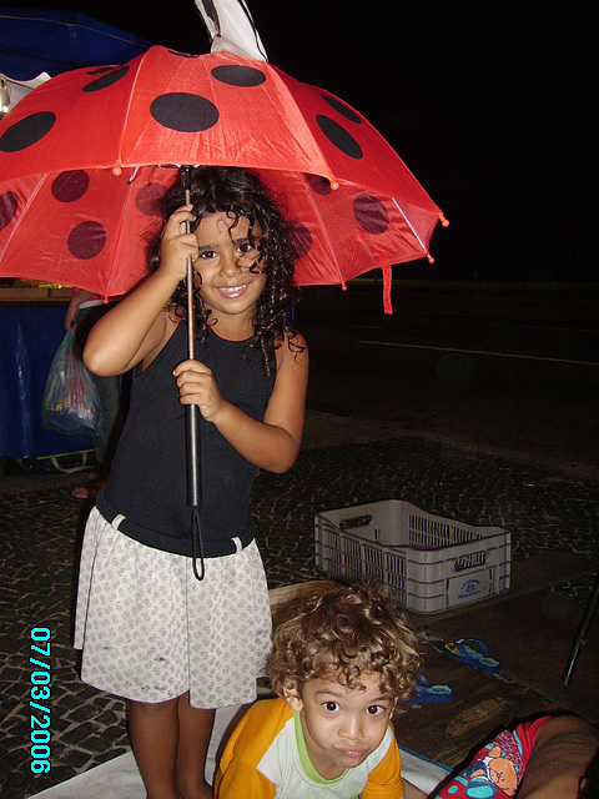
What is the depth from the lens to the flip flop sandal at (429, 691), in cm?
281.2
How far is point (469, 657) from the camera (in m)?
3.102
